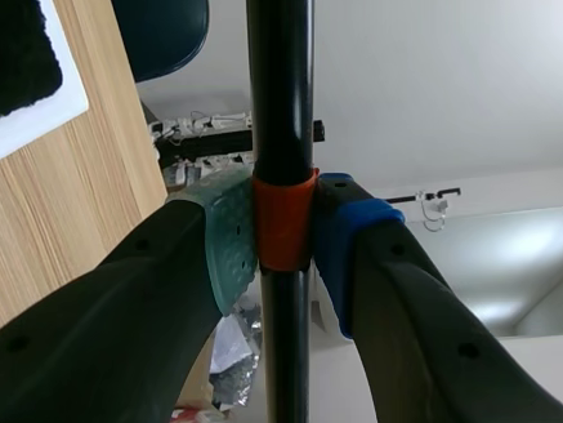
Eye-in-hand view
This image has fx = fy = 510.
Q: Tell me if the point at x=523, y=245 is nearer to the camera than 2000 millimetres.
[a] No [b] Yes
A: [a] No
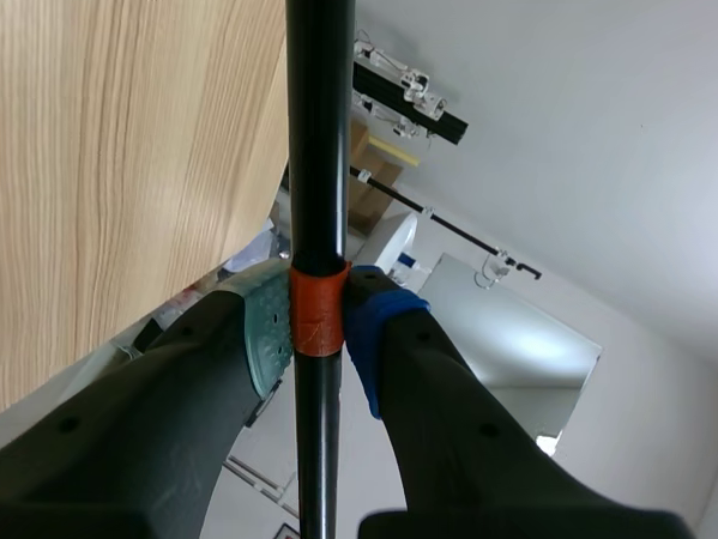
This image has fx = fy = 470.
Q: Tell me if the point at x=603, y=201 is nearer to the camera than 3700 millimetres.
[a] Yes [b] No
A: [a] Yes
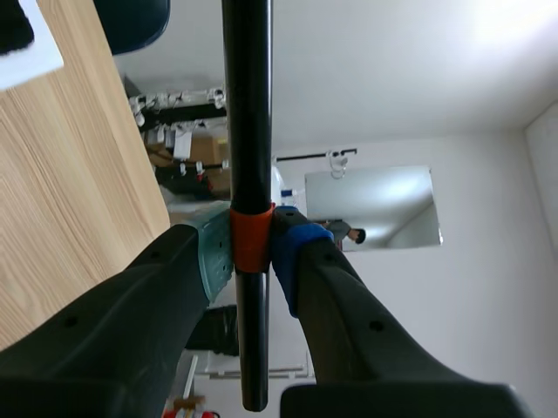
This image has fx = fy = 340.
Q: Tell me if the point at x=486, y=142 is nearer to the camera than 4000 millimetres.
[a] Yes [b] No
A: [a] Yes
